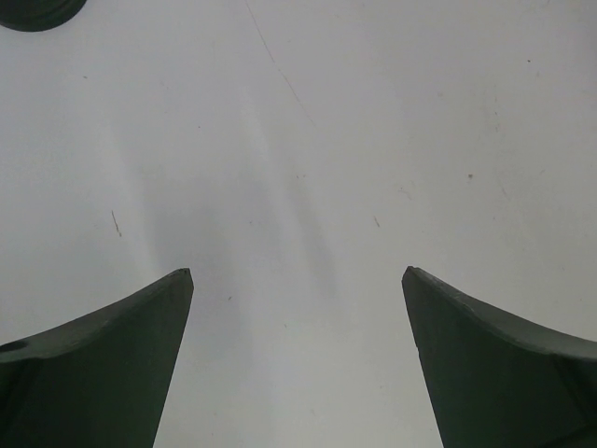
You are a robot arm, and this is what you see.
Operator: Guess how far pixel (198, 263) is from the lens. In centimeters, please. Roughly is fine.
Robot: Looking through the camera, pixel (198, 263) is about 33 cm away.
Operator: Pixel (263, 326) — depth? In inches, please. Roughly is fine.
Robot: The estimated depth of pixel (263, 326) from the camera is 13 in.
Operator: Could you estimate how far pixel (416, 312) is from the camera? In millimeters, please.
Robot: From the lens, pixel (416, 312) is about 135 mm away.
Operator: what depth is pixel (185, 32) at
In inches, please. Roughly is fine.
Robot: In this image, the depth of pixel (185, 32) is roughly 14 in.
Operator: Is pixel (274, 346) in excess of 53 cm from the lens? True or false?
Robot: False.
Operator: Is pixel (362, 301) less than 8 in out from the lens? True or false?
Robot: False.
